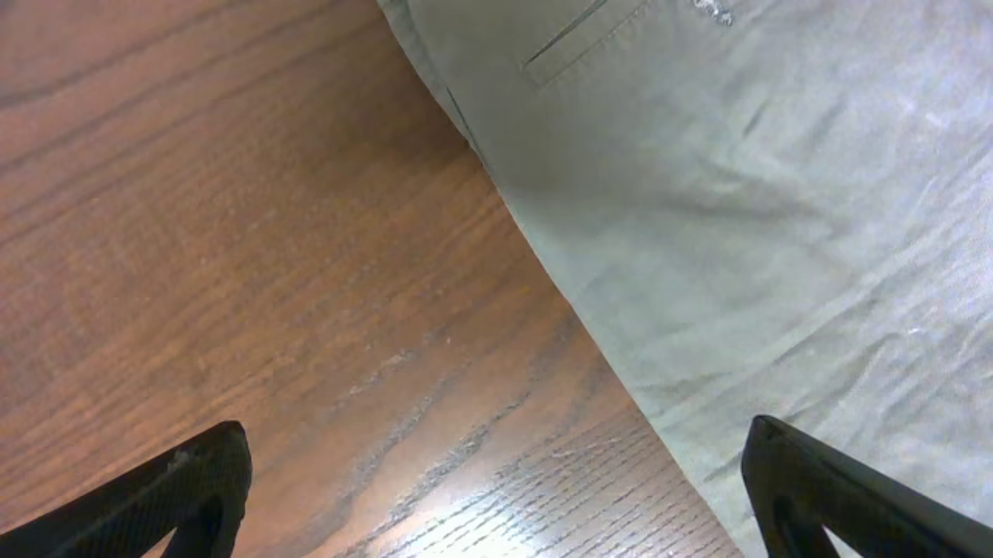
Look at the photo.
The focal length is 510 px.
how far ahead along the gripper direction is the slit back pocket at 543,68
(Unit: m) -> 0.135 m
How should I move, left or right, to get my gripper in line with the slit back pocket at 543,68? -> right
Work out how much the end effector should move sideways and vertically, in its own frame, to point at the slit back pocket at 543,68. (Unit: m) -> right: 0.019 m, then up: 0.064 m
